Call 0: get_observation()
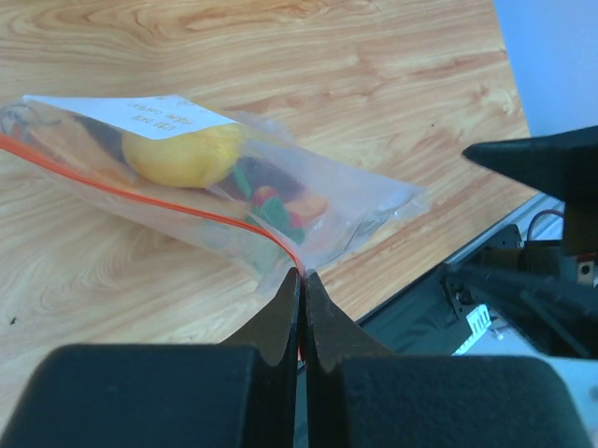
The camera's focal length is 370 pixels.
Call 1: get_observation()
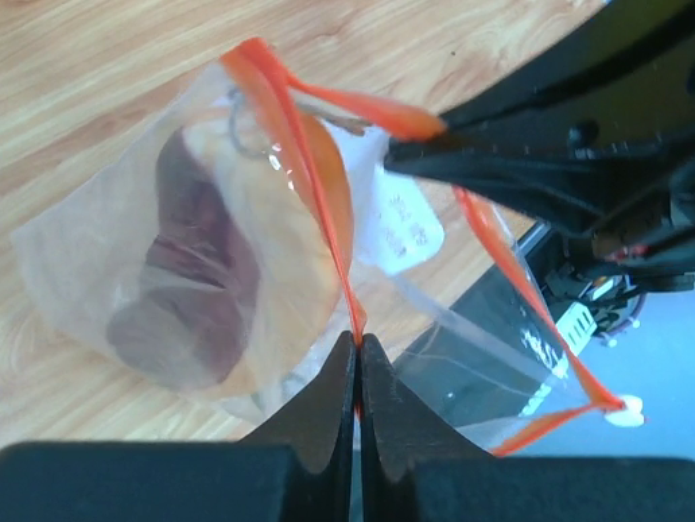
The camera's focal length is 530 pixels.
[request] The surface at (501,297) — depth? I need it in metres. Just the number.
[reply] 0.486
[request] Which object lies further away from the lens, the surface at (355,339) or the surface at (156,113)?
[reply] surface at (156,113)
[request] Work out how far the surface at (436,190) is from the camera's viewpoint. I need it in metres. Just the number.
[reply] 0.468
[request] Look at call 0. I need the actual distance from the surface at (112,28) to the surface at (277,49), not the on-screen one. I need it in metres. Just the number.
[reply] 0.164
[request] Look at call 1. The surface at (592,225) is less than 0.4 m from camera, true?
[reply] yep
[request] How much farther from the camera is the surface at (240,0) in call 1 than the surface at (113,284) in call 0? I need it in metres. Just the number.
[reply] 0.095
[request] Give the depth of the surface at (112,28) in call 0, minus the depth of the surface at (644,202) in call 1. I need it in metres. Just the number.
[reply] 0.165
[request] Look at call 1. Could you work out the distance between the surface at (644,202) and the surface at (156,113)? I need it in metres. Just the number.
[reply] 0.317
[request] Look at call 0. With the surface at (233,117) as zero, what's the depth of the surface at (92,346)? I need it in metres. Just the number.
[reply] -0.336
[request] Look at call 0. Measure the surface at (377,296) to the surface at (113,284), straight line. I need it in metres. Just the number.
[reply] 0.291
